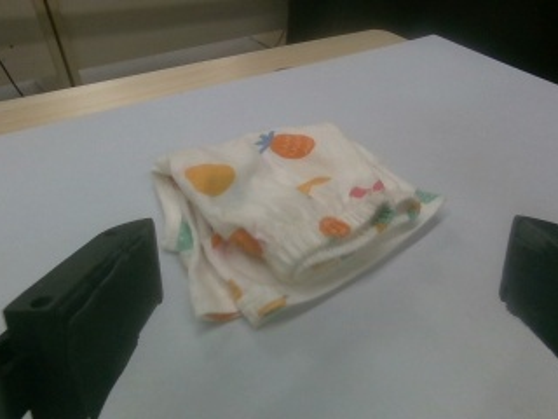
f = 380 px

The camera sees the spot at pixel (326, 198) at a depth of two hundred twenty-seven millimetres.
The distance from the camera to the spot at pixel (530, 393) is one hundred seventy-two millimetres.
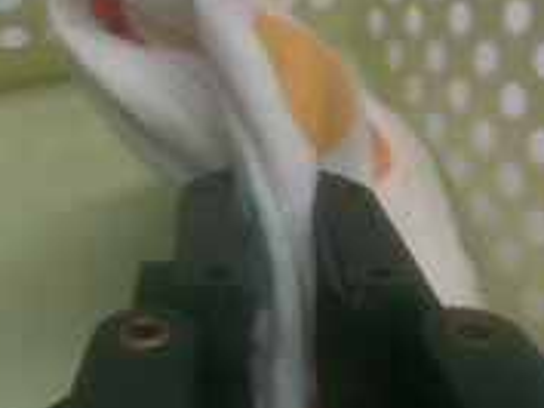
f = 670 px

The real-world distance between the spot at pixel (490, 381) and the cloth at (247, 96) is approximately fifty-three millimetres.
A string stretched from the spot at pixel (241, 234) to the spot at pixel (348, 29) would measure one hundred seventy-one millimetres.
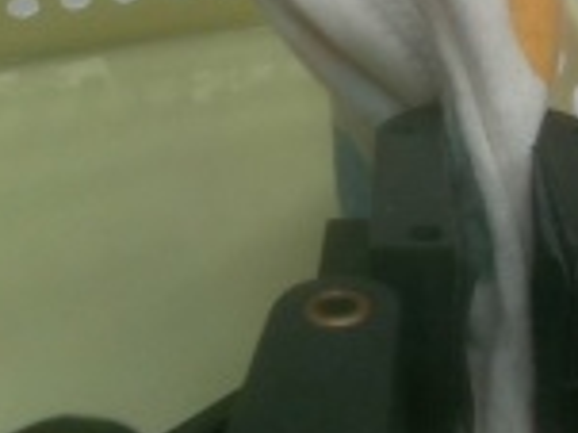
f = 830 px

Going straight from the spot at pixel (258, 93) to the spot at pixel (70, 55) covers sixty millimetres.
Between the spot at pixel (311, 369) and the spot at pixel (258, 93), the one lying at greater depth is the spot at pixel (258, 93).
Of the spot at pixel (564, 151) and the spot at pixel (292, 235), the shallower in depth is the spot at pixel (564, 151).
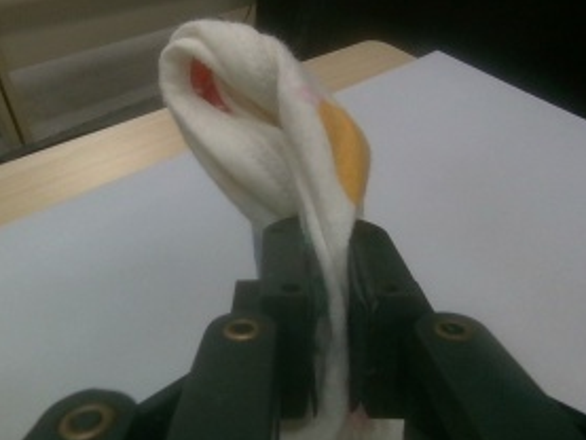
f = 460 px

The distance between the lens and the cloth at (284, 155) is one hundred eleven millimetres.
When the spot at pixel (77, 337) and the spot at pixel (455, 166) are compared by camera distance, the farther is the spot at pixel (455, 166).
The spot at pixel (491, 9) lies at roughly nine hundred fifty-one millimetres from the camera.
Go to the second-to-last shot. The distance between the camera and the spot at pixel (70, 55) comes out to two hundred seventy-two millimetres.
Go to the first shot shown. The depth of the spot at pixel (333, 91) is three hundred eighty-four millimetres.
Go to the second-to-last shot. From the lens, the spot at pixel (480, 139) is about ninety-four millimetres away.
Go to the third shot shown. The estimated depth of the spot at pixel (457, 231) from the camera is eighty-one millimetres.
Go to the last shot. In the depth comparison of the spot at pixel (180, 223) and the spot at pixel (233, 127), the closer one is the spot at pixel (233, 127).
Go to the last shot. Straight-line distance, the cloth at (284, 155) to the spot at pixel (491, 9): one thousand twenty millimetres.
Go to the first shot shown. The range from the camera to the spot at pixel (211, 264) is two hundred eleven millimetres.
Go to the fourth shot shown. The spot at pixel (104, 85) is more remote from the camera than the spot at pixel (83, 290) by one thousand three hundred twenty-nine millimetres.
